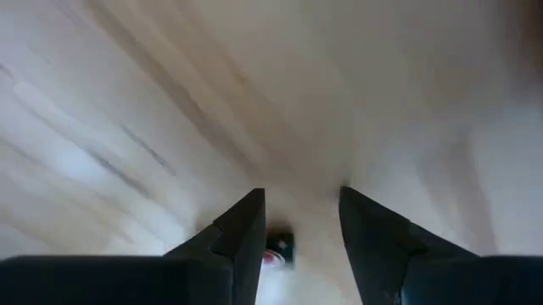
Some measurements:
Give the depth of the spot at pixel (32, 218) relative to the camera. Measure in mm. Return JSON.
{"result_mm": 135}
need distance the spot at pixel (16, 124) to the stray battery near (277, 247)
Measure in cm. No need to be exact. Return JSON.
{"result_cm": 12}
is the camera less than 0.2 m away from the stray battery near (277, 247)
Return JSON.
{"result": true}
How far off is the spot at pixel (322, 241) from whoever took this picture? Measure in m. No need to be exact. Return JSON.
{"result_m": 0.12}
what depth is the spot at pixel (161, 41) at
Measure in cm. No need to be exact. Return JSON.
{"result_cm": 8}
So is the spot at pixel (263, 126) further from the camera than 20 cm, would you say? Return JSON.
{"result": false}
